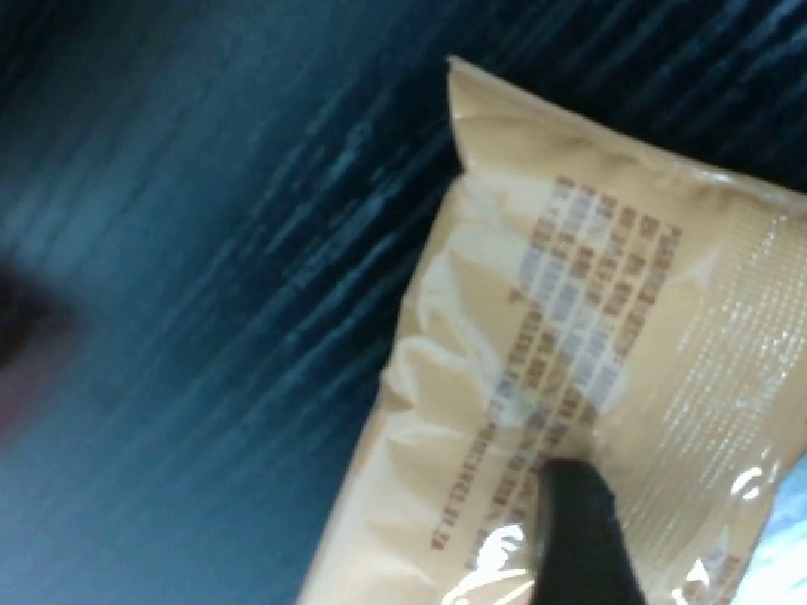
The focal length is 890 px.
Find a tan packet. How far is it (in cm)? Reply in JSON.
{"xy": [598, 347], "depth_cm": 11.1}
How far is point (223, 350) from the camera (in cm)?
13.8
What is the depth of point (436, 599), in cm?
12.4
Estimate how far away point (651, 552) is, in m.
0.115
